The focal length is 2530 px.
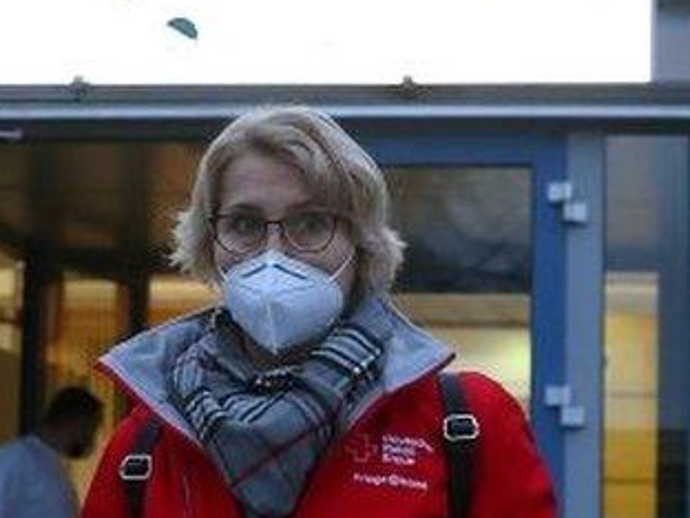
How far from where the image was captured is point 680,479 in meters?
6.84

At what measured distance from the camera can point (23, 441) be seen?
911 cm

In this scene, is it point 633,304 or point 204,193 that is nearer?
point 204,193

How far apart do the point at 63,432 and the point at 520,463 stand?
6.52m

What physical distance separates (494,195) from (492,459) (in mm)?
4003

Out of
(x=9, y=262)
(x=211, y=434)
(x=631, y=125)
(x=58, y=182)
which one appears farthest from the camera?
(x=9, y=262)

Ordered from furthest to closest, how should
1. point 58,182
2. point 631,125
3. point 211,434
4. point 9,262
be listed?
point 9,262 > point 58,182 > point 631,125 > point 211,434

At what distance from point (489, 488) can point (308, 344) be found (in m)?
0.27

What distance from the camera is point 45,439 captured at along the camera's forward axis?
30.3 feet

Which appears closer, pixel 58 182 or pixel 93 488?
pixel 93 488

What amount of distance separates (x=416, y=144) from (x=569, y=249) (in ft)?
1.62

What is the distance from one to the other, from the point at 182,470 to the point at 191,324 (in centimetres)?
20

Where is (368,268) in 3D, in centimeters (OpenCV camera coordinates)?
(3, 1, 292)

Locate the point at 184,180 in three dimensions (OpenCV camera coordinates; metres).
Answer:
(-0.51, -0.25, 8.08)

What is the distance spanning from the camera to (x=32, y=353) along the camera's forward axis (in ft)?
33.4

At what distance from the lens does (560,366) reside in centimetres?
665

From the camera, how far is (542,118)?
6657 millimetres

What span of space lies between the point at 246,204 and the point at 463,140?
12.7 ft

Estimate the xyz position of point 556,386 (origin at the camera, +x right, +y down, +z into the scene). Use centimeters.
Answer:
(55, 33, 663)

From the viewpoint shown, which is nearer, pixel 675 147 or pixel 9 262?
pixel 675 147

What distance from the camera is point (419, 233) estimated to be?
6961 mm

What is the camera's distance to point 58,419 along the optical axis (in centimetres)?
929

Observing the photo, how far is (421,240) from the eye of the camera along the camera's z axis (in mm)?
6957
